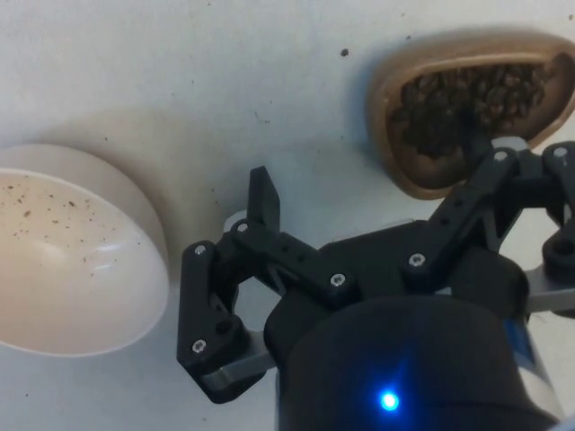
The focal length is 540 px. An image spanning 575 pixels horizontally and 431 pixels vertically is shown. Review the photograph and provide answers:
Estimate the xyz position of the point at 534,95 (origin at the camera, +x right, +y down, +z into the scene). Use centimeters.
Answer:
(11.1, -5.9, 24.9)

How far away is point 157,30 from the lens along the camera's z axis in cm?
24.1

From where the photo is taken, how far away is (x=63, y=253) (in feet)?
1.03

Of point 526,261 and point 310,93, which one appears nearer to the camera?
point 310,93

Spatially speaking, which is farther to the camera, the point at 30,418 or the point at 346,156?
the point at 30,418

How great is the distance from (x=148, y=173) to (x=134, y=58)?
62 mm

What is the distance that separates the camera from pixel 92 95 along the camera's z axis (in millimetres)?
261

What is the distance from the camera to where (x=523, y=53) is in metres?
0.22

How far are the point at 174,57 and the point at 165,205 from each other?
0.09m

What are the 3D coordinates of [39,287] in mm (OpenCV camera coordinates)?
(-140, 35, 309)

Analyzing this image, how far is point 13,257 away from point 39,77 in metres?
0.11

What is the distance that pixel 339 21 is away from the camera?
0.24 m

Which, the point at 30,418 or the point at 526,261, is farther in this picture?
the point at 30,418

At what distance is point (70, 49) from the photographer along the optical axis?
0.25 metres

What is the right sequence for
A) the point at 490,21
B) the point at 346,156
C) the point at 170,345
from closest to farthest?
the point at 490,21 → the point at 346,156 → the point at 170,345

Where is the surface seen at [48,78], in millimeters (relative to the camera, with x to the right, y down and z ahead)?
(-112, -68, 255)

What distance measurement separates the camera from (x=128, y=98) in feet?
0.86

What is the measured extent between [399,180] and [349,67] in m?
0.06

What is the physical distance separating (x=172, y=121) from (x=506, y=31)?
15.8 cm

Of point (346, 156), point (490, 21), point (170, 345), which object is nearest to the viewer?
point (490, 21)

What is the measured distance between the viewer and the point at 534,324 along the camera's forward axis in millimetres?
361

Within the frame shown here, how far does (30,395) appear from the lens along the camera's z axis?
0.41 metres

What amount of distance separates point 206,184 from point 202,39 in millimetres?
79
